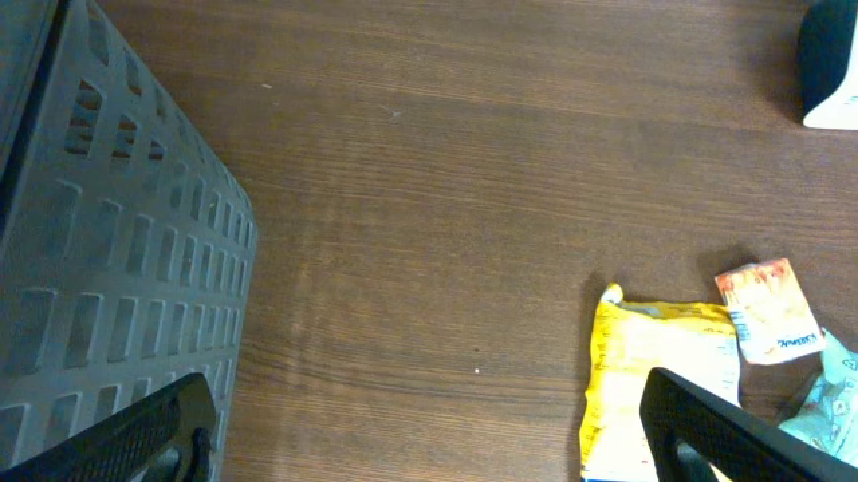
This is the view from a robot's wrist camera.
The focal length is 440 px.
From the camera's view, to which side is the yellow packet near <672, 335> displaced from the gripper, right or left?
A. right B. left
A. right
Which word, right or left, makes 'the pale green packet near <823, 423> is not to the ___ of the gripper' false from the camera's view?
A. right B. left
A. right
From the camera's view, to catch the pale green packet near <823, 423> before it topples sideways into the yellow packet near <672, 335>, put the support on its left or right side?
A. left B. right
A. left
